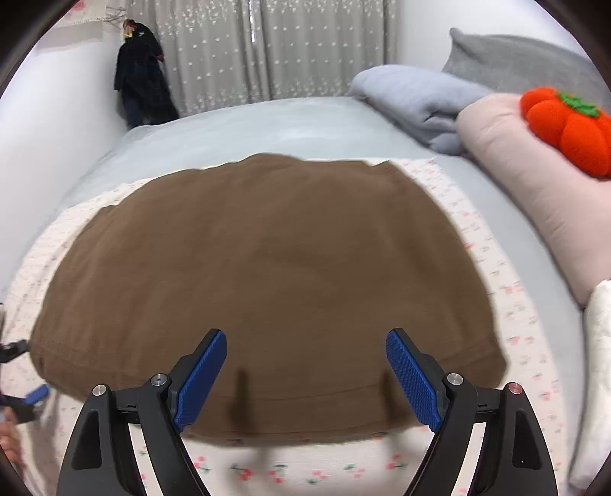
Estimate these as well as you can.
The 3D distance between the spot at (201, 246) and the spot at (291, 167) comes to 15.7 centimetres.
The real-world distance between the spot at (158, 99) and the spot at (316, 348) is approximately 231.8 centimetres.
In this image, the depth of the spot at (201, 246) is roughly 22.2 centimetres.
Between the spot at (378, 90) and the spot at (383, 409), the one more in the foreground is the spot at (383, 409).
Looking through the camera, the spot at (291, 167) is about 29.4 centimetres away.
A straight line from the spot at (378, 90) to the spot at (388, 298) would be 89.5 centimetres long.
